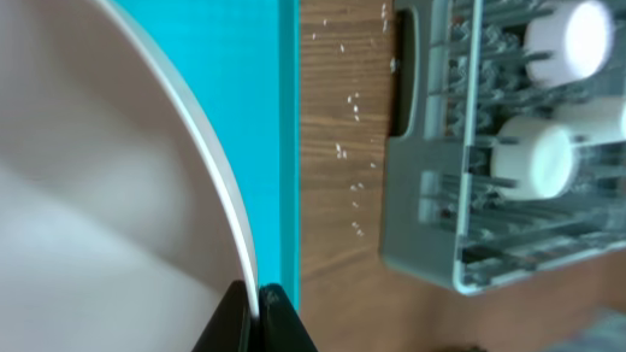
[request] which way should the small cup at (537, 162) move sideways to be horizontally centered in the image? one word please.
[reply] left
[request] With fingers that open to 5cm, is the small cup at (537, 162) too wide for the gripper to close around it?
[reply] Yes.
